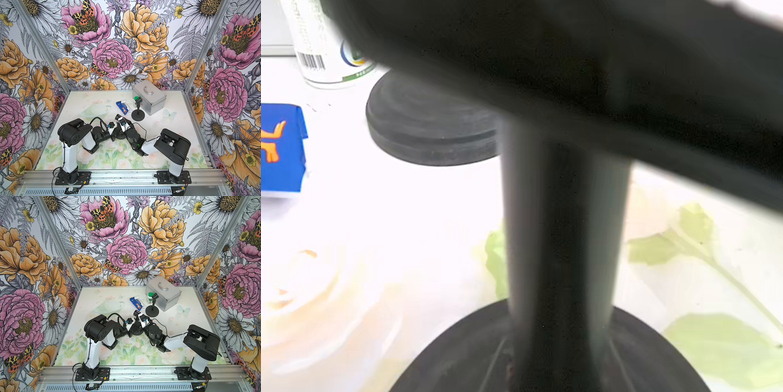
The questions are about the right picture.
### Please give distance of the surface at (471,239) from the surface at (384,300). Use a full sentence.
Taking depth into account, the surface at (471,239) and the surface at (384,300) are 4.3 cm apart.

### the depth at the surface at (594,348)? Use a full sentence.
From the lens, the surface at (594,348) is about 7.2 cm away.

### ok so the surface at (319,125) and the surface at (471,239), which one is further away from the camera in this shot
Use a full sentence.
Ranking the surface at (319,125) and the surface at (471,239) by depth, the farther comes out as the surface at (319,125).

### Between the surface at (594,348) and the surface at (663,289), what's the distance? Use a full sentence.
The vector from the surface at (594,348) to the surface at (663,289) has a length of 11.2 cm.

### what is distance of the surface at (663,289) to the camera
Use a full sentence.
From the viewpoint of this photo, the surface at (663,289) is 17.2 cm away.

### Say whether the surface at (384,300) is located less than 40 cm from the camera that shot this. Reply YES or NO.
YES

